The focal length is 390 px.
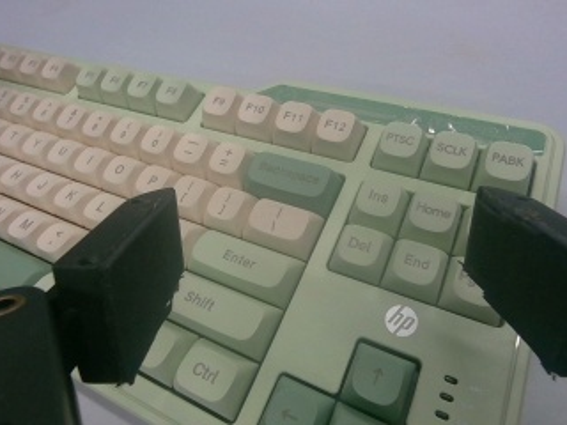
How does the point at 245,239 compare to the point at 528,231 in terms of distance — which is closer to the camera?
the point at 528,231

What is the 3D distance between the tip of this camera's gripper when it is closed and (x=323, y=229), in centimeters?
2.9

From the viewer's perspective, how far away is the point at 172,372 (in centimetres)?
12.1

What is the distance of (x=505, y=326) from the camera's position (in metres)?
0.113

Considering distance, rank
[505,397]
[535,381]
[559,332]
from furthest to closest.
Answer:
[535,381]
[505,397]
[559,332]

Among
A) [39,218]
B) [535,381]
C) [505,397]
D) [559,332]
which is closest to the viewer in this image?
[559,332]

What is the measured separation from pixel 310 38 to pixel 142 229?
0.224 meters

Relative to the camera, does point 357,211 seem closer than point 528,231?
No

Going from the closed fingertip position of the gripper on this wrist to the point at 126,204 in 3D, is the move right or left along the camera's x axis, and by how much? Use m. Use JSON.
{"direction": "left", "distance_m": 0.048}

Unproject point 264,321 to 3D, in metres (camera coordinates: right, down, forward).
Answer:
(-0.006, 0.035, 0.125)

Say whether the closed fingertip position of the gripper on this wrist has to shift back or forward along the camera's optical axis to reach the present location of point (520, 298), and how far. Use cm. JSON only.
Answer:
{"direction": "back", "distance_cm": 3.3}

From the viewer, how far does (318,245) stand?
0.450 ft

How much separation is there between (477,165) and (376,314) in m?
0.066

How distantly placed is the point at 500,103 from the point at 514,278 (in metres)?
0.151

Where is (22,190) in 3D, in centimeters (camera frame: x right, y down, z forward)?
(-11.9, -1.0, 18.0)

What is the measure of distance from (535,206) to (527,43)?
0.188 metres

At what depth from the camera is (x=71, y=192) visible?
0.565 feet

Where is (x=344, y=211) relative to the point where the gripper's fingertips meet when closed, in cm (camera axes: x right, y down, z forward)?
(1.0, -0.7, 2.9)

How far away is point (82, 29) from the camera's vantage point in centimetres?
32.6

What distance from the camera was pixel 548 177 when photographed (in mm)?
135

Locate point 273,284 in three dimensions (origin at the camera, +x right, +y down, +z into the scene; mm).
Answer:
(-3, 24, 130)

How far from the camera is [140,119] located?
0.194 metres

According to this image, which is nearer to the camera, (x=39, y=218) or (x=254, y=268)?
(x=254, y=268)

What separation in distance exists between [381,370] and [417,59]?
0.623 feet

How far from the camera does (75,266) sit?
6.6 cm

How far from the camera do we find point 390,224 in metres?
0.132

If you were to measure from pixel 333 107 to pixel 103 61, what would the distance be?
20.8cm
